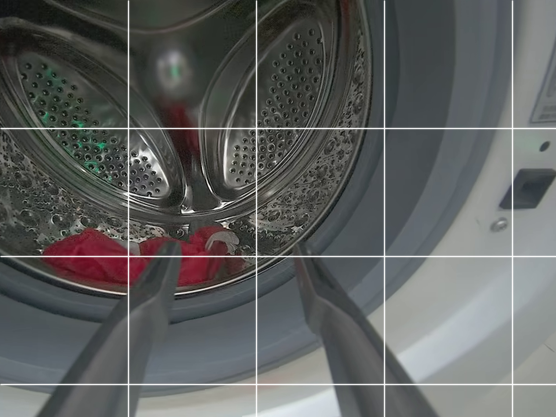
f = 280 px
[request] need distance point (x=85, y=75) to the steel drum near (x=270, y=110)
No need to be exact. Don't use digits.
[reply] Two hundred eighty-four millimetres.
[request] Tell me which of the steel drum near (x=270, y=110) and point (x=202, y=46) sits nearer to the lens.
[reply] Point (x=202, y=46).
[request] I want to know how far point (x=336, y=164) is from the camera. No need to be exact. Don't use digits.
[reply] Four hundred twenty-six millimetres.
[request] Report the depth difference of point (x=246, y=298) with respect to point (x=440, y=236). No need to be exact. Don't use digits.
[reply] Ninety-two millimetres.
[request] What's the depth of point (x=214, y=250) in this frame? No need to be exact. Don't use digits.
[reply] Three hundred seventy-two millimetres.
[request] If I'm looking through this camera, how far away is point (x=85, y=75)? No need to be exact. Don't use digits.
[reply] Three hundred eighty-nine millimetres.
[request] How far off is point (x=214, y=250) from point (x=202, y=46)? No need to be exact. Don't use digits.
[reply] Two hundred eighty-six millimetres.
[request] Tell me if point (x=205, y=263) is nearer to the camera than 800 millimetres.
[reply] Yes.
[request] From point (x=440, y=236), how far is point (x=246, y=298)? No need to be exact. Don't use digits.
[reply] One hundred fifty-six millimetres.
